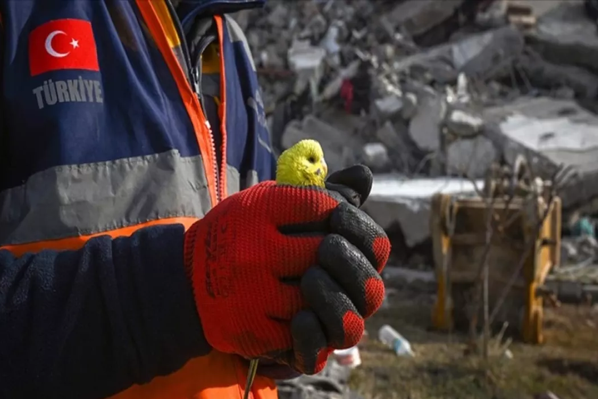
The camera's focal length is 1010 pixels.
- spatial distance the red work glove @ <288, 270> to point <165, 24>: 277mm.
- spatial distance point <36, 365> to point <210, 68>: 370mm.
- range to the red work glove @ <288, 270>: 657mm.
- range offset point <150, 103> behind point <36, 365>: 134mm.
